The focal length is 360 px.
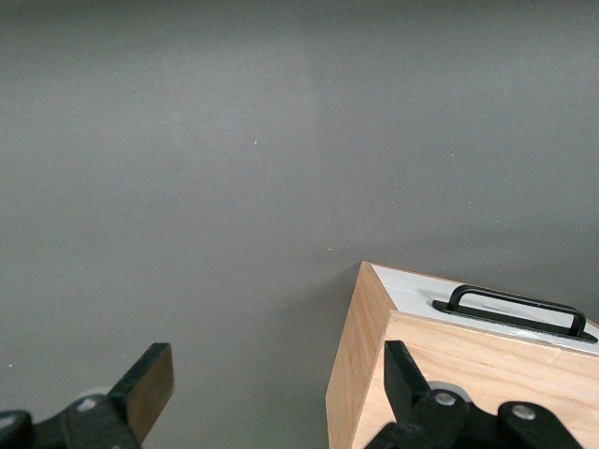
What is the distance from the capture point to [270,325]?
2.012 ft

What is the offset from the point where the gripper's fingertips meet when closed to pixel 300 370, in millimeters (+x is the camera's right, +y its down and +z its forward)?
(8, 185, 464)

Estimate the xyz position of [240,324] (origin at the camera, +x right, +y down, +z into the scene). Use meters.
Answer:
(-0.106, 0.162, 0.613)

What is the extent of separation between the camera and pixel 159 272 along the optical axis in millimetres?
598

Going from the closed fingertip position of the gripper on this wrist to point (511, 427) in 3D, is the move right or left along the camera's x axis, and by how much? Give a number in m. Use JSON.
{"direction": "right", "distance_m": 0.064}

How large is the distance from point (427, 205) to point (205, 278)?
14.88 inches

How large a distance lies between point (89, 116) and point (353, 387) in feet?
1.81

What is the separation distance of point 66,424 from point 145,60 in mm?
560

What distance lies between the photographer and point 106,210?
57.9cm

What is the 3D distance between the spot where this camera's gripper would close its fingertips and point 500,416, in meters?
0.09

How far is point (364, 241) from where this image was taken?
1.920 ft

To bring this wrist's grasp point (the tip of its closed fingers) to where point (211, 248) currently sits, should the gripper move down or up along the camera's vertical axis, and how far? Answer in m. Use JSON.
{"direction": "up", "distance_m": 0.030}

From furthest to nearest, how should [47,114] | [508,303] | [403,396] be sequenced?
[47,114] > [508,303] > [403,396]

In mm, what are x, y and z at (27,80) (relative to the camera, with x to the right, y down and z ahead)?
(-415, -223, 544)

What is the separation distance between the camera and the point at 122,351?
2.049 ft

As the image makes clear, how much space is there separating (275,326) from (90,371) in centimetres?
34.0

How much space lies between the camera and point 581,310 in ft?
1.98

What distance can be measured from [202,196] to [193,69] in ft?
0.63

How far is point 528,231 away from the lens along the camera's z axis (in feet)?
1.90

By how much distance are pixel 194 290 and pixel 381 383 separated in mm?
344

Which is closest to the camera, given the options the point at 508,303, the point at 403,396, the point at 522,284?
the point at 403,396

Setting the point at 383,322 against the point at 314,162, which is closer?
the point at 383,322

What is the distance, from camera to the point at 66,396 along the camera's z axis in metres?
0.64

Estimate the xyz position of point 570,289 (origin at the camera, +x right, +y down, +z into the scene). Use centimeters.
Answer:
(44.5, 10.1, 59.7)

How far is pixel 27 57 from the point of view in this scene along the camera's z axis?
0.54 m

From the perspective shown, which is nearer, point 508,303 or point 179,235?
point 508,303

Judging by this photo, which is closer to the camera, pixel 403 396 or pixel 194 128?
pixel 403 396
